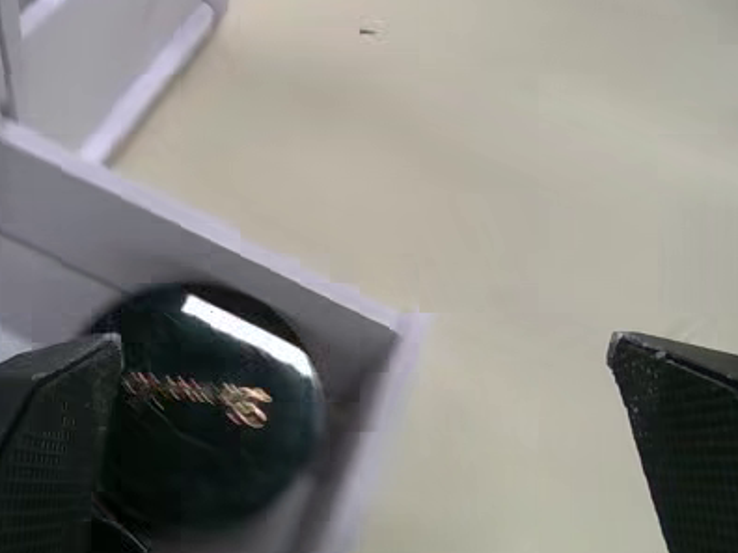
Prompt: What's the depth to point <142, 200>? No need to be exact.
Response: ~15 cm

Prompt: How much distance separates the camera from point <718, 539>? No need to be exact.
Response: ~8 cm

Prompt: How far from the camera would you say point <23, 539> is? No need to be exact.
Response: ~6 cm

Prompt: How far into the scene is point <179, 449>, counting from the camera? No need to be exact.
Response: ~14 cm

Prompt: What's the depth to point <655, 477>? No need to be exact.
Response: ~9 cm

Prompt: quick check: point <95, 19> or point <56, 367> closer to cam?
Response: point <56, 367>

